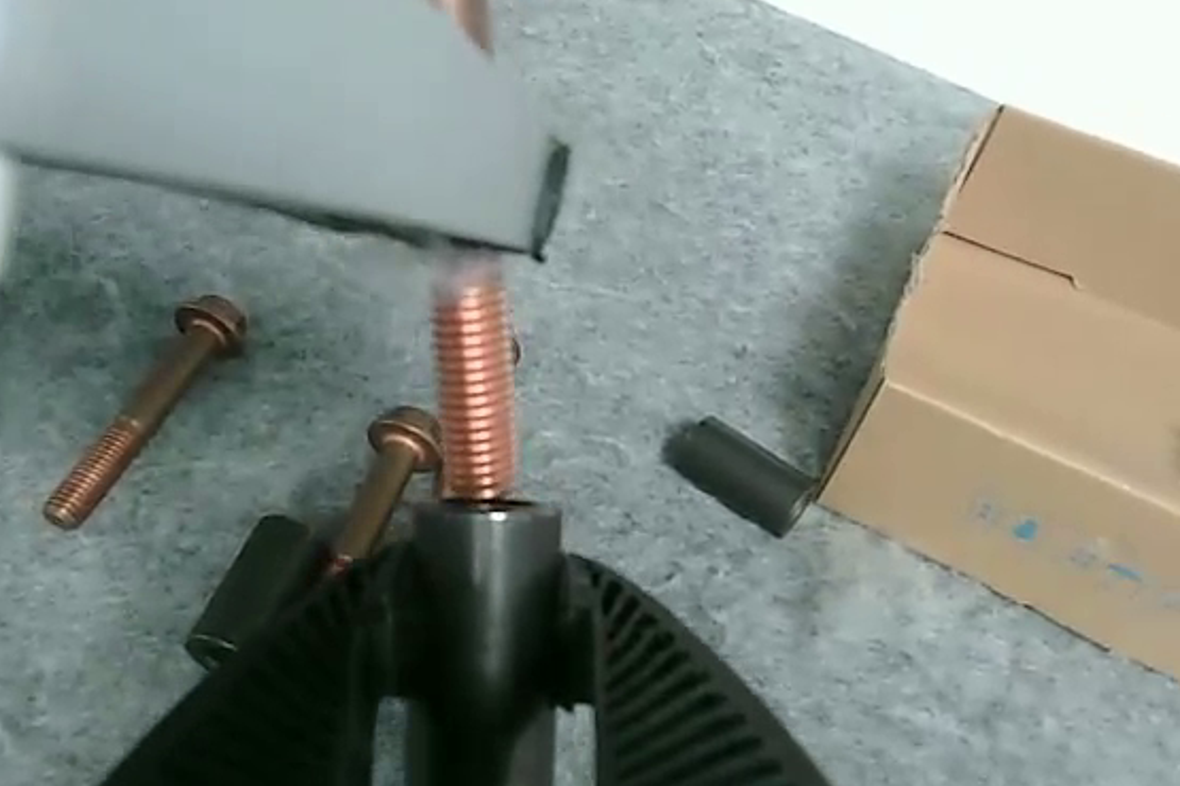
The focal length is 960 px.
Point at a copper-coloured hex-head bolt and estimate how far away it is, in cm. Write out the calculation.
Location: (209, 323)
Edges: (43, 509), (233, 303)
Apparent span = √((233 - 43)² + (509 - 303)²) = 280 px
True span ≈ 7.4 cm
Distance from the camera = focal length × true span / apparent span = 960 × 7.4 / 280 = 25.4 cm
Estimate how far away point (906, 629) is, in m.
0.24
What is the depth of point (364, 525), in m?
0.23
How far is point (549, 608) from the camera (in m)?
0.12
